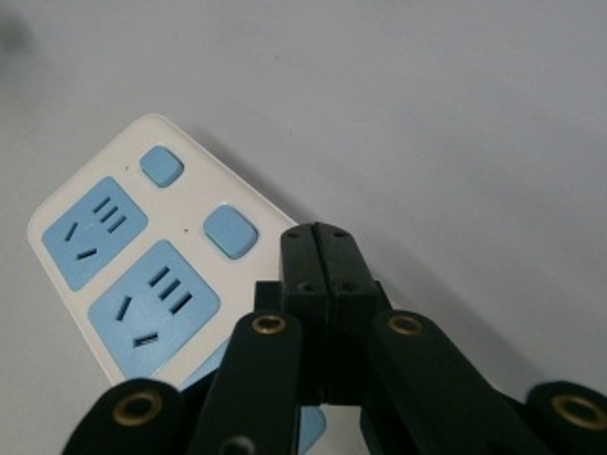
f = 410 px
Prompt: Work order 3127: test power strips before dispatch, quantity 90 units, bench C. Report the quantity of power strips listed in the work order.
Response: The work order lists 90 units.

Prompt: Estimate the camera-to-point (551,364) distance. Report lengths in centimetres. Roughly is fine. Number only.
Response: 12

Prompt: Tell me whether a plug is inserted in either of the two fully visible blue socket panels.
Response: No, both of those socket panels are empty.

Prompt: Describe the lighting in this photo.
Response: Dim and soft, with faint shadows

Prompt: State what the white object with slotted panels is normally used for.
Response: Powering several electrical devices

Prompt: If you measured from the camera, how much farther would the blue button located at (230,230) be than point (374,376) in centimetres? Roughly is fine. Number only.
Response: 6

